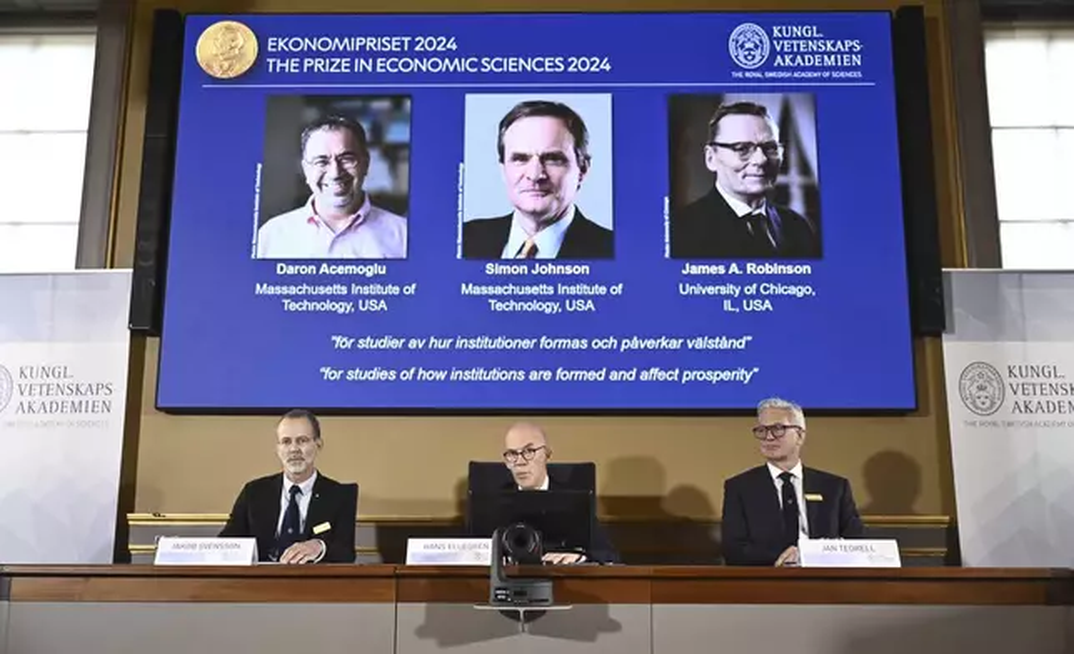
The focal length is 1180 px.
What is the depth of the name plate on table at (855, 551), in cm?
328.5
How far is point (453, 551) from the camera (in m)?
3.346
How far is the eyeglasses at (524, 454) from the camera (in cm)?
419.1
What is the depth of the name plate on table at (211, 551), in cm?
337.9
